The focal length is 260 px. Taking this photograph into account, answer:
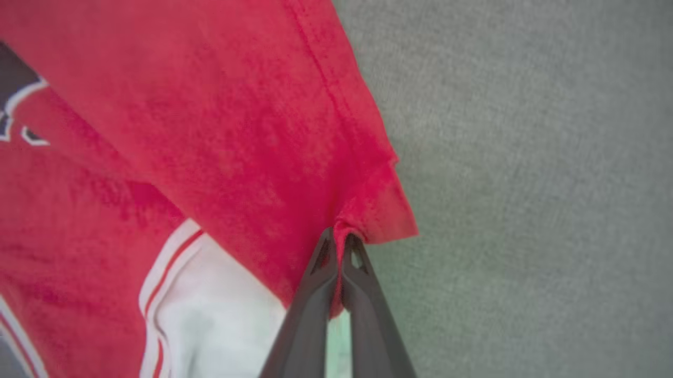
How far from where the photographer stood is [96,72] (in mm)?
105

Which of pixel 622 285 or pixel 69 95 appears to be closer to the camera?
pixel 69 95

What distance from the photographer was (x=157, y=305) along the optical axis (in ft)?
0.371

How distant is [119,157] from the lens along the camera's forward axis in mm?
110

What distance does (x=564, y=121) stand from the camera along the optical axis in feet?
0.400

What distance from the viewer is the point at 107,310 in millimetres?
117

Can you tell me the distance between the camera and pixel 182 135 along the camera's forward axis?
10.9cm

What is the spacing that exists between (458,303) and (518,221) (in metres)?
0.049

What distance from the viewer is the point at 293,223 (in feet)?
0.374

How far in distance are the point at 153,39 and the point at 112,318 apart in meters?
0.127

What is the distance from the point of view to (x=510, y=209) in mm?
123

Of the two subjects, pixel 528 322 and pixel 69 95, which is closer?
pixel 69 95

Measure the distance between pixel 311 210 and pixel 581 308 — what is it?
15.1 centimetres

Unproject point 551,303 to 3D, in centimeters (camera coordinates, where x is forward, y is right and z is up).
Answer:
(12.9, 11.1, -5.9)

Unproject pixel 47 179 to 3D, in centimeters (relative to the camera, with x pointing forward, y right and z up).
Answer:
(10.9, -12.7, 0.4)

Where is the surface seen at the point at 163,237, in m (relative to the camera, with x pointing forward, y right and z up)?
(0.114, -0.076, -0.022)

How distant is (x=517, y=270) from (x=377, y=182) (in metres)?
0.085

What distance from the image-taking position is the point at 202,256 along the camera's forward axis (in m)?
0.114

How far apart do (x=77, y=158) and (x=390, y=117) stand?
138 mm

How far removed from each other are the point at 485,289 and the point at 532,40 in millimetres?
122
